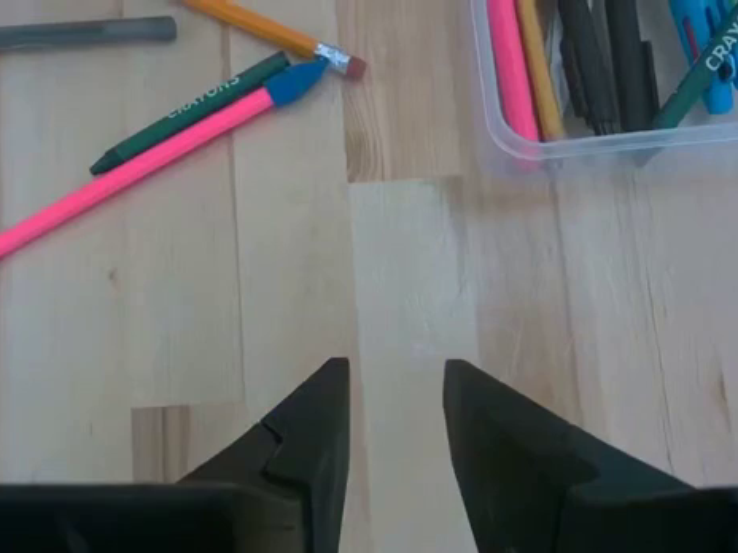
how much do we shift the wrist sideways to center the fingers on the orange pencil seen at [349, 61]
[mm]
Left: 11 millimetres.
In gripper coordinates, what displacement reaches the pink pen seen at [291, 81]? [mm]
Left: 33 millimetres, up: 61 millimetres, forward: 118 millimetres.
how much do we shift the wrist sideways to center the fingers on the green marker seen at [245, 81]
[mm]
Left: 51 millimetres.
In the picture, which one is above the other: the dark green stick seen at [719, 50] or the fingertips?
The dark green stick seen at [719, 50].
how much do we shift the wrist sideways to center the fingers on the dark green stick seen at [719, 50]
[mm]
Right: 120 millimetres.
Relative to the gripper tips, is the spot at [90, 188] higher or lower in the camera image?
Higher.
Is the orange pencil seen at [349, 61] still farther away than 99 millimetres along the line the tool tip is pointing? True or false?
True.
